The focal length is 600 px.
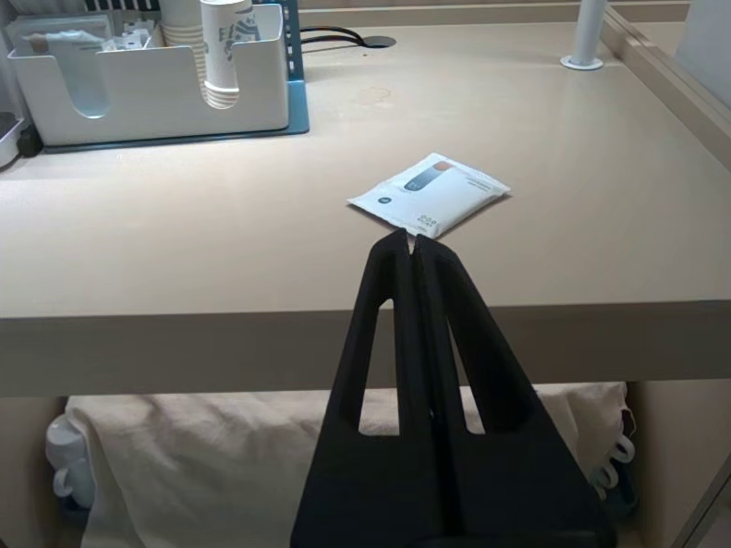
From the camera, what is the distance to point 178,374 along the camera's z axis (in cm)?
49.9

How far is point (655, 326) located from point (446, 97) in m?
0.41

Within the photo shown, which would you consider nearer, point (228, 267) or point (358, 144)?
point (228, 267)

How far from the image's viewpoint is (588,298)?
0.46 meters

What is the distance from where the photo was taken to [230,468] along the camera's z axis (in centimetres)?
78.1

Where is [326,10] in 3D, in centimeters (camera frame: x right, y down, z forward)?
(-6.4, -43.0, 98.5)

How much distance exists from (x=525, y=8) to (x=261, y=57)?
542 millimetres

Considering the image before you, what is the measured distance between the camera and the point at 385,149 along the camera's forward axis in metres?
0.66

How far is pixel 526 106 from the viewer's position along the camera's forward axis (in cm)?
73.5

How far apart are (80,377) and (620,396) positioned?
630 mm

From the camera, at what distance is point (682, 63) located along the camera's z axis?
2.509 ft

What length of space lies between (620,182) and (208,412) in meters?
0.56

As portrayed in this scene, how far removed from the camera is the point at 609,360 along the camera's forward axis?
1.627 feet

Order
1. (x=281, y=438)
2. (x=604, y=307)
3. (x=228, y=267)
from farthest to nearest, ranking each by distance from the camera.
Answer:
(x=281, y=438) > (x=228, y=267) > (x=604, y=307)

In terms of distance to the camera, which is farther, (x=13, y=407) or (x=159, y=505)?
(x=159, y=505)

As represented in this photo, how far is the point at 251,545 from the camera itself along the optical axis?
2.651ft

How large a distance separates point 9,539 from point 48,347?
1.286 feet

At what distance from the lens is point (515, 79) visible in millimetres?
803

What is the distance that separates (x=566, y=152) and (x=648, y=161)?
0.08 metres

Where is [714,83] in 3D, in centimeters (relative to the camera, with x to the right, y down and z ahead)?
(40.3, -22.0, 69.6)

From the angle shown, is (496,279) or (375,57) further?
(375,57)

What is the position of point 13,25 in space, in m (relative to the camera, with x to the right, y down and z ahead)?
(-0.362, -0.255, 0.613)

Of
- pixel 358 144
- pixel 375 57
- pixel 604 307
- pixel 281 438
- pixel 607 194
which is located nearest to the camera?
pixel 604 307
